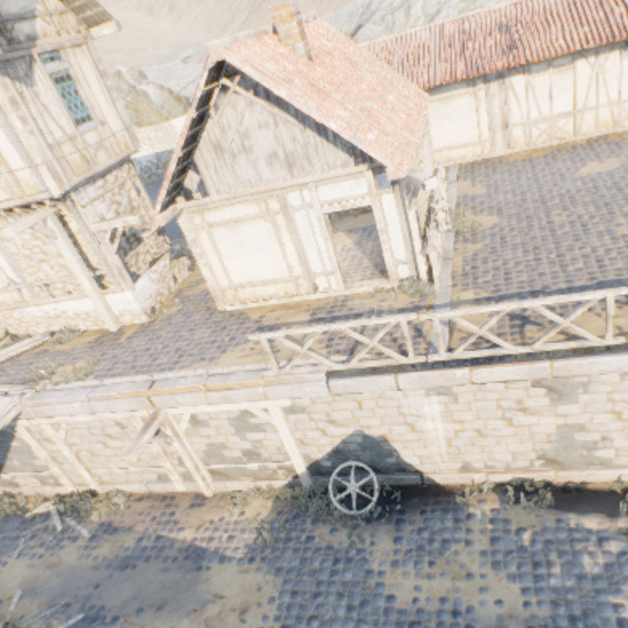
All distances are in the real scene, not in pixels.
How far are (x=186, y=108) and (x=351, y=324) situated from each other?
3095cm

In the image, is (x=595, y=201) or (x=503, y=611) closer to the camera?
(x=503, y=611)

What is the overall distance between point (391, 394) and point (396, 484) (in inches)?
105

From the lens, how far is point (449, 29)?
19806 mm

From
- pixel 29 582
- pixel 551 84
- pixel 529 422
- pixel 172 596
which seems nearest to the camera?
pixel 529 422

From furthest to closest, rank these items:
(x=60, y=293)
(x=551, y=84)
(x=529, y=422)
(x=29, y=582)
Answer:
(x=551, y=84), (x=60, y=293), (x=29, y=582), (x=529, y=422)

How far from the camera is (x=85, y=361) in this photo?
46.9ft

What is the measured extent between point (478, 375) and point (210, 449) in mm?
6820

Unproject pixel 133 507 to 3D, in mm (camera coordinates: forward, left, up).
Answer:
(13744, 4781, -5215)

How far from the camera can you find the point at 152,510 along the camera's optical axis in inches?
528

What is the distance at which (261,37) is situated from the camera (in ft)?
39.7

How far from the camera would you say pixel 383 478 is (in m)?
11.5

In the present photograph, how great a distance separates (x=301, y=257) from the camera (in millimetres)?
13172

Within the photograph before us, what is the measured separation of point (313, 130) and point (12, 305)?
37.3ft

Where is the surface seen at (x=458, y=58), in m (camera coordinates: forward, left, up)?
(18.38, -5.13, 8.82)

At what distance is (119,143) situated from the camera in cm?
1585

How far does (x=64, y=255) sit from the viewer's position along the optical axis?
47.9 feet

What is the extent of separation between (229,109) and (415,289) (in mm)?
5689

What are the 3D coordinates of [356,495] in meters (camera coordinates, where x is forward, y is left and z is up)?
(11.75, -1.03, -4.33)

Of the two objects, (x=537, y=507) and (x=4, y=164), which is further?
(x=4, y=164)

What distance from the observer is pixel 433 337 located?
10508mm

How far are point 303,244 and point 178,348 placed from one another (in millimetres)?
4205

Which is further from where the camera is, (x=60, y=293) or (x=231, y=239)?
(x=60, y=293)
